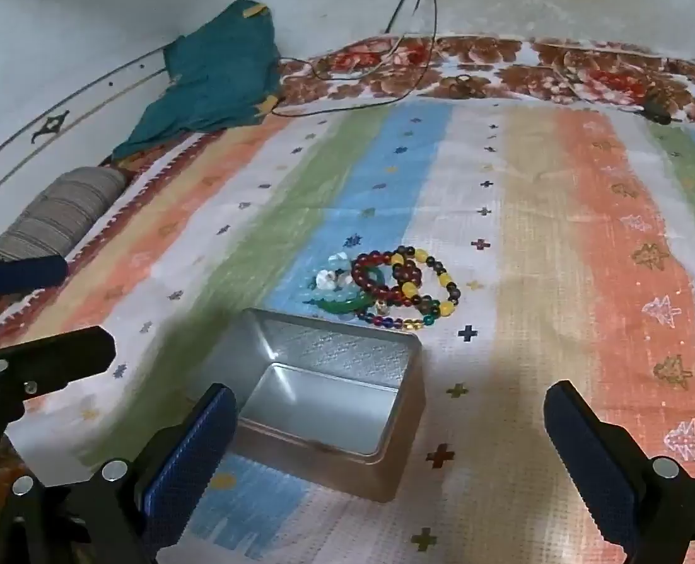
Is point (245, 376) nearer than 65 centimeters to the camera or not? Yes
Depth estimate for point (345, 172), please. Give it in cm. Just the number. 56.5
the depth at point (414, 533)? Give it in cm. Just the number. 19.6
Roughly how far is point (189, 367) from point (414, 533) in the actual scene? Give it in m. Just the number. 0.248
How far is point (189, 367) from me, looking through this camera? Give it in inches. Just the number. 13.5
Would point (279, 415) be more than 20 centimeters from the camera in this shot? Yes
